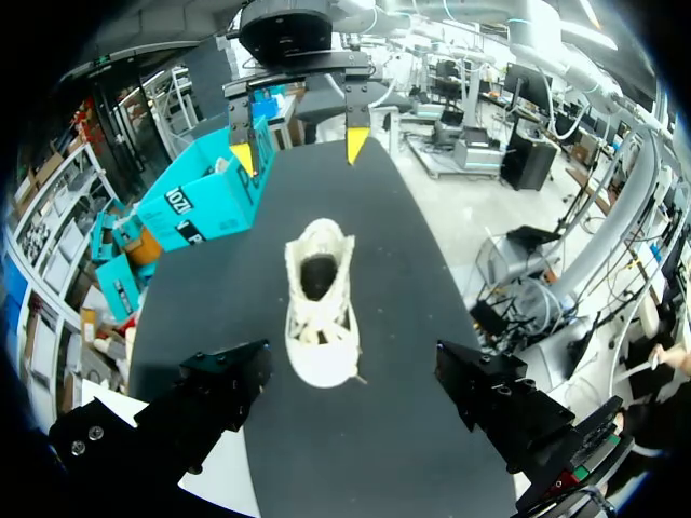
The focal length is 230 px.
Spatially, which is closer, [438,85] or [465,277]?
[465,277]

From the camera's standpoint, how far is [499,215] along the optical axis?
5.070 ft

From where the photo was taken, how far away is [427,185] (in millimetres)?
1779

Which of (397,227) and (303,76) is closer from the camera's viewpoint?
(303,76)

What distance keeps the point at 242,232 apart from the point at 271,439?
40.8cm

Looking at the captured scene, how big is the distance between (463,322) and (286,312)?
0.917 feet

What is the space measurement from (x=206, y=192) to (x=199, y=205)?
0.129 ft

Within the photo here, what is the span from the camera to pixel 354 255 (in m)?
0.408

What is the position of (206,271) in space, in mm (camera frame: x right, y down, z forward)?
(-297, 13, 401)

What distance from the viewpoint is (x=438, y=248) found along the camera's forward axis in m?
0.409

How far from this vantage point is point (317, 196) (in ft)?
1.697

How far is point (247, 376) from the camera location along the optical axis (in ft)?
0.255

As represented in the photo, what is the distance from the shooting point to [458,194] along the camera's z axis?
1.698m

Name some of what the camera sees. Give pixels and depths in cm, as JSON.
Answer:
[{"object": "teal shoebox", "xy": [200, 194], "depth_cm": 36.4}, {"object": "shoe", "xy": [321, 308], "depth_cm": 26.1}]

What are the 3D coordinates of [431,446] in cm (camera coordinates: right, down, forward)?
(10.4, 23.6, 21.5)

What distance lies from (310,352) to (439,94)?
370.8cm

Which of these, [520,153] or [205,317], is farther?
[520,153]

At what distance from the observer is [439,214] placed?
61.08 inches
